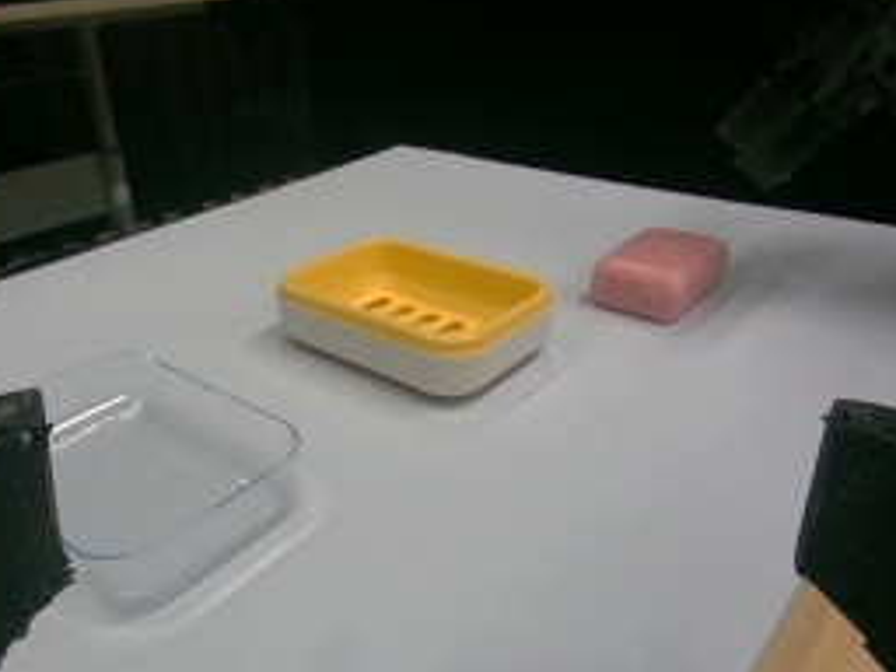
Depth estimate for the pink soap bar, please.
approx. 416 mm
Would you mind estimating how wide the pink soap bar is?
approx. 69 mm
